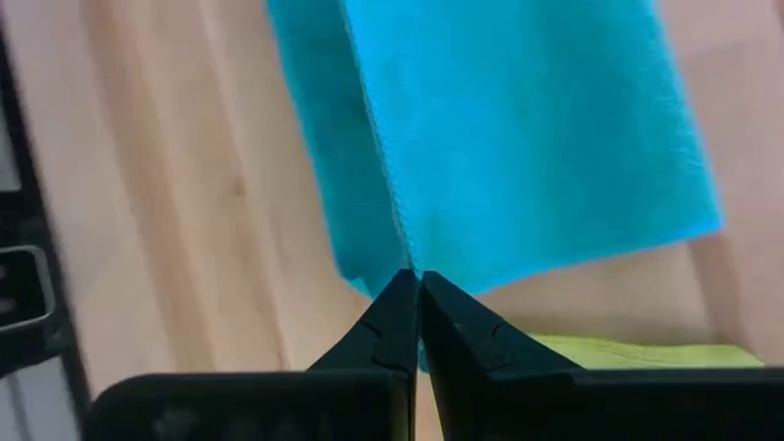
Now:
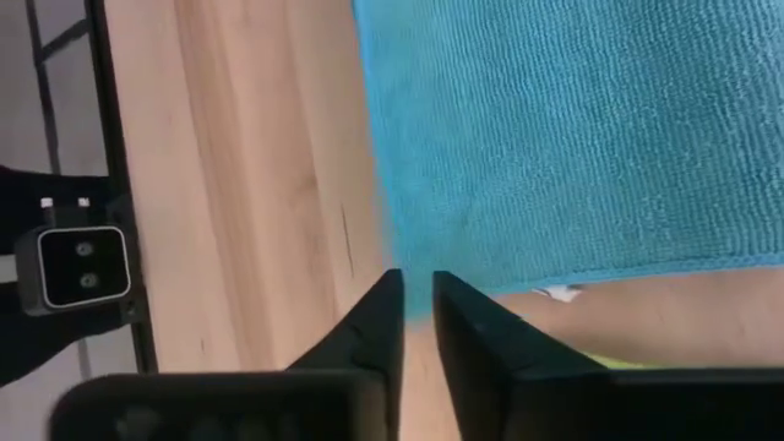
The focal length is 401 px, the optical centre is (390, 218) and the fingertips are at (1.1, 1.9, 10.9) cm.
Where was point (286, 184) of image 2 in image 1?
[216, 186]
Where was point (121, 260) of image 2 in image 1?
[41, 281]
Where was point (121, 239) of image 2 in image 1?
[38, 259]
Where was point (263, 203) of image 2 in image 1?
[194, 210]
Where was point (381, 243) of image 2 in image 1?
[318, 244]
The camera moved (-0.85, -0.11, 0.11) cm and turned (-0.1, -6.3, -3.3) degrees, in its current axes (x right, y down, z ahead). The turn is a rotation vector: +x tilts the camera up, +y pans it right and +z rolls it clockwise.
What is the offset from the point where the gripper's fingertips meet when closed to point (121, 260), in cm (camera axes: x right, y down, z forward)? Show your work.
Same point in image 1: (41, 281)
Lens distortion: small, but the shift is too small to rely on once the turn is undone
Depth by eye ≈ 23.9 cm
Right of the camera ≈ -16.2 cm
Down from the camera ≈ 2.6 cm
Offset = (right, down, depth) - fingertips = (-16.2, 2.6, 23.9) - (1.1, 1.9, 10.9) = (-17.3, 0.7, 13.0) cm
Between the fingers? no
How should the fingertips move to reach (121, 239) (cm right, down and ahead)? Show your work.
Same point in image 1: (38, 259)
Lens distortion: small, but the shift is too small to rely on once the turn is undone
Depth by eye ≈ 24.2 cm
Right of the camera ≈ -16.4 cm
Down from the camera ≈ 1.3 cm
Offset = (right, down, depth) - fingertips = (-16.4, 1.3, 24.2) - (1.1, 1.9, 10.9) = (-17.5, -0.6, 13.3) cm
Between the fingers? no
